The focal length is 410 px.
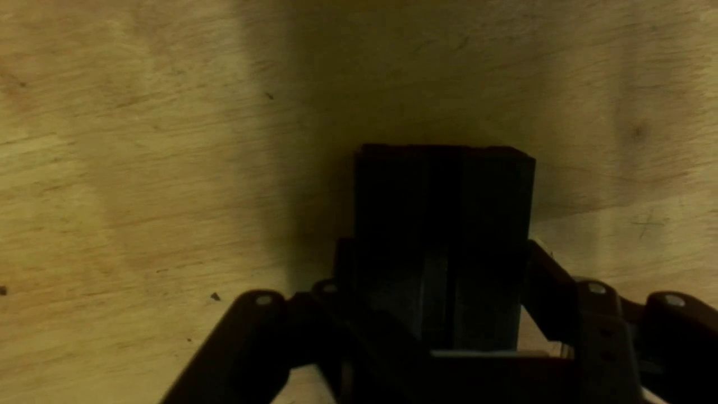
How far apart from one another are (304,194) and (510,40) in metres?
0.102

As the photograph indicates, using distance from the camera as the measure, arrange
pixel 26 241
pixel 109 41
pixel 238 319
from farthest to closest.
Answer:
pixel 26 241
pixel 109 41
pixel 238 319

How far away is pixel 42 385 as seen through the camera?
202mm

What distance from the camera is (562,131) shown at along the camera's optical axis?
173 millimetres

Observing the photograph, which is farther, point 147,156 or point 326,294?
point 147,156

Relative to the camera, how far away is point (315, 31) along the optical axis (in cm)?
15.5

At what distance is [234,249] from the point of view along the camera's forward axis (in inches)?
7.21

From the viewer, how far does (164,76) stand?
15.7 cm

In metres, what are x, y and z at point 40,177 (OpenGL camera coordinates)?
(-0.130, 0.011, -0.167)

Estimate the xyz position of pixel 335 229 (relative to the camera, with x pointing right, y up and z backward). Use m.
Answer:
(-0.011, -0.011, -0.182)

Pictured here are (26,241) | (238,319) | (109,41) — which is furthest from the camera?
(26,241)

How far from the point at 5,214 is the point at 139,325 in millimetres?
72

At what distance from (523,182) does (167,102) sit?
13.6 centimetres

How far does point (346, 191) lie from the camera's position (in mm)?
176

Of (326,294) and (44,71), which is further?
(44,71)

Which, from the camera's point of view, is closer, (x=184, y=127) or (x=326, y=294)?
(x=326, y=294)

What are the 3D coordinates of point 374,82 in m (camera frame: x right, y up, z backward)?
(0.005, 0.048, -0.162)

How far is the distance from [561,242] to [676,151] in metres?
0.061

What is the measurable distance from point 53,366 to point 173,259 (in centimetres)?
8.5

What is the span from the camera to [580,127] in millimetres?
172

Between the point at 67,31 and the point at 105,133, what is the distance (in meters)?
0.038

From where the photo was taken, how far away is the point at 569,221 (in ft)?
0.613

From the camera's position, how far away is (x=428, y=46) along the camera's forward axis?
15.8 centimetres
